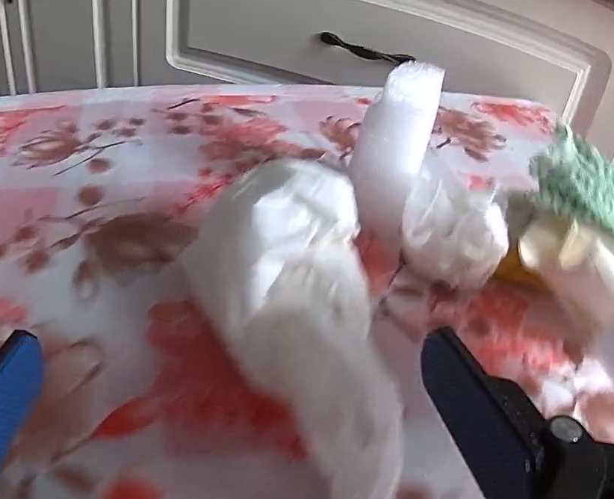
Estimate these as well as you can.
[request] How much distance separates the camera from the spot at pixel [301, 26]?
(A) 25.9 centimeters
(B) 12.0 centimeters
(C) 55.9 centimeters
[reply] (C) 55.9 centimeters
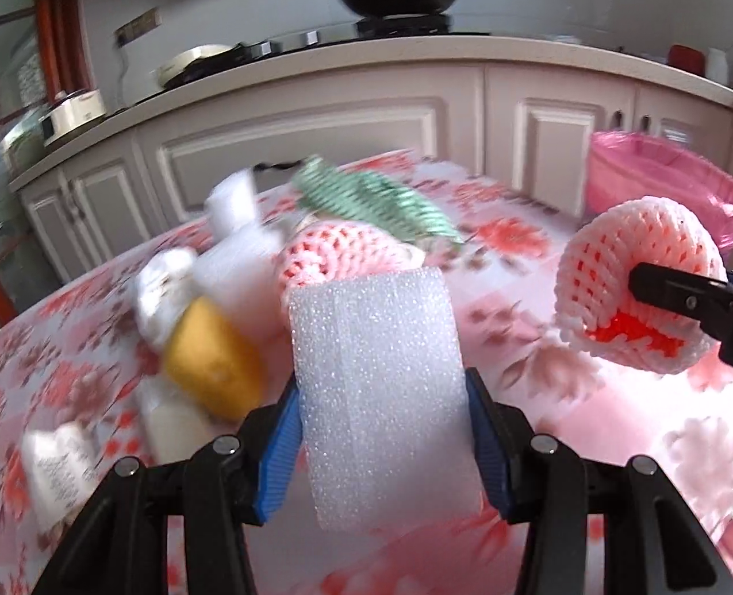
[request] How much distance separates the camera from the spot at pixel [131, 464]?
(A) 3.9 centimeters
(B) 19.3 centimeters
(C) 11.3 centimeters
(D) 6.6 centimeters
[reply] (D) 6.6 centimeters
